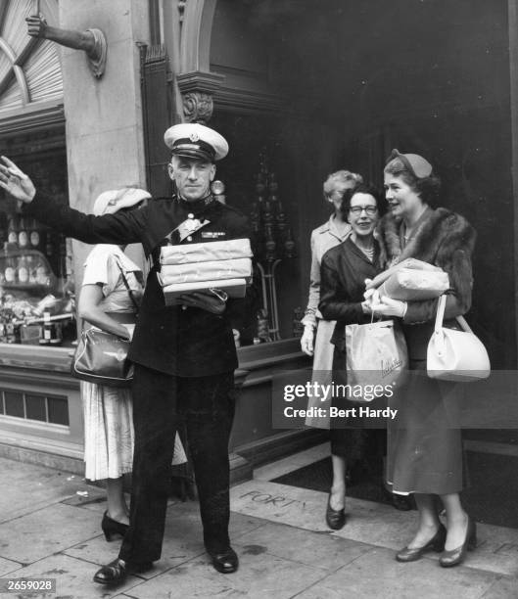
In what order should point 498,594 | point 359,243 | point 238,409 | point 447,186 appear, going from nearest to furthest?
point 498,594, point 359,243, point 238,409, point 447,186

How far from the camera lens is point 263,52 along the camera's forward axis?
6.37 meters

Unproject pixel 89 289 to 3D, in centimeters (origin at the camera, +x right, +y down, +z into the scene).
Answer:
(-94, -6, 440)

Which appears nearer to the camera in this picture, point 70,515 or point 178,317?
point 178,317

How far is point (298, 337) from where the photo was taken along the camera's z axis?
22.0ft

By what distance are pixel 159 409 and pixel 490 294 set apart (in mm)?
3939

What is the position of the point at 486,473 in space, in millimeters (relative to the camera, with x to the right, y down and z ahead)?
(1608, 1230, 5637)

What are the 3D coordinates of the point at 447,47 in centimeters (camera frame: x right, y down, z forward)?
(160, -213, 674)

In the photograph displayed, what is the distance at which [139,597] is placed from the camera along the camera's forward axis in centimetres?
388

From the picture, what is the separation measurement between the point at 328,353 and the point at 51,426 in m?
2.43

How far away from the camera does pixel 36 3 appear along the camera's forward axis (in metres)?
6.49

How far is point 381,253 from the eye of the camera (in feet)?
14.7

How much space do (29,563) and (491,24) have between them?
17.3 feet

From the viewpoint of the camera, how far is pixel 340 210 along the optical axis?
5254 mm

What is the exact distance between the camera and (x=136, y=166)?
213 inches

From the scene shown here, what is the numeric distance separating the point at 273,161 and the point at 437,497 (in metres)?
3.14

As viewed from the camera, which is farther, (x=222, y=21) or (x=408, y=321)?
(x=222, y=21)

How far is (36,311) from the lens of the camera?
688 cm

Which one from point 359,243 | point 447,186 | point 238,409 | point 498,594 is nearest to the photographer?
point 498,594

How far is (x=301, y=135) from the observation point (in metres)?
6.96

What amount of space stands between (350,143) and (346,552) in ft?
12.9

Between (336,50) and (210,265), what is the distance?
12.7 feet
